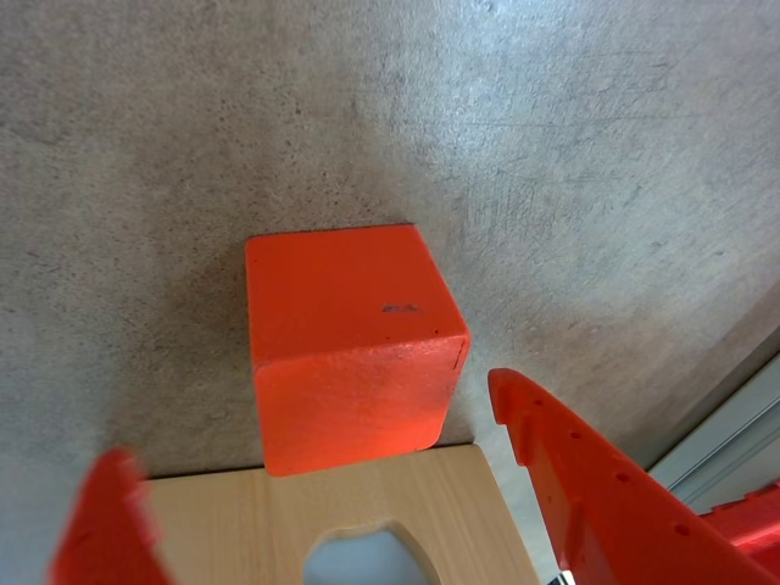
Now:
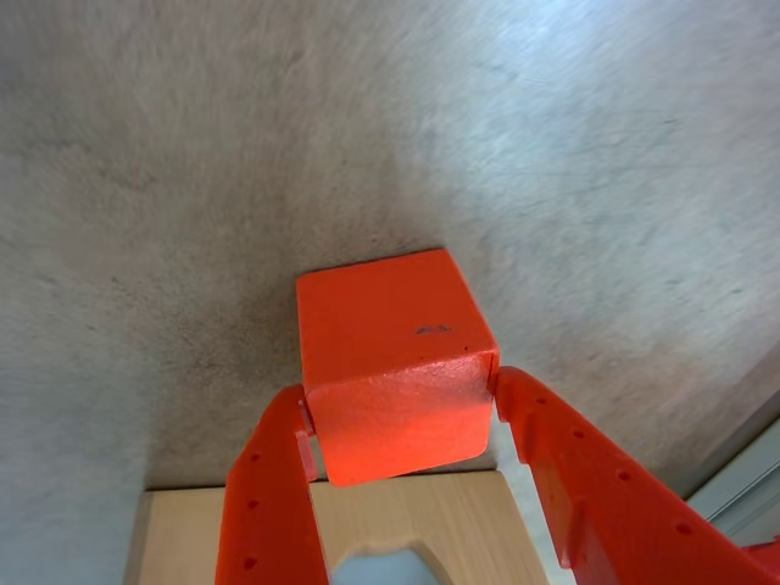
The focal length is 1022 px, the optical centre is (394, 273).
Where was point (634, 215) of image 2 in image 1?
[620, 170]
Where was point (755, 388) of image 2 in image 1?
[735, 353]
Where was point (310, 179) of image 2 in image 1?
[260, 132]
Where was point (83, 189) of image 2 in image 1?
out of view
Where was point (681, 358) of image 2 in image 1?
[663, 325]
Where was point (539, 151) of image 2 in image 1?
[519, 98]
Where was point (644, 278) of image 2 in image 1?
[628, 240]
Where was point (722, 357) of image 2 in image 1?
[703, 323]
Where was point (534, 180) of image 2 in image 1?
[513, 132]
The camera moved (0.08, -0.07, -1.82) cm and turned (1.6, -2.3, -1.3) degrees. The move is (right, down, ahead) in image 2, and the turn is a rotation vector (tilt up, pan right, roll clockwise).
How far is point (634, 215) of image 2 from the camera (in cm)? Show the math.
Match in image 1: (620, 170)
Lens distortion: small
Without the rotation = (620, 170) rotated by (-1.6, 2.3, 1.3) degrees = (665, 204)
Disparity in x = 665 - 634 = 31 px
Pixels from centre = 665 - 394 = 271 px
Depth = (focal length * move right - pixels from centre * move ahead) / disparity = (1022 * 0.08 - 271 * (-1.82)) / 31 = (81.76 - (-493.22)) / 31 = 574.98 / 31 = 18.5 cm
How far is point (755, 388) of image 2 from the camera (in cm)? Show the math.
Match in image 1: (735, 353)
Lens distortion: small
Without the rotation = (735, 353) rotated by (-1.6, 2.3, 1.3) degrees = (780, 391)
Disparity in x = 780 - 755 = 25 px
Pixels from centre = 780 - 394 = 386 px
Depth = (focal length * move right - pixels from centre * move ahead) / disparity = (1022 * 0.08 - 386 * (-1.82)) / 25 = (81.76 - (-702.52)) / 25 = 784.28 / 25 = 31.4 cm
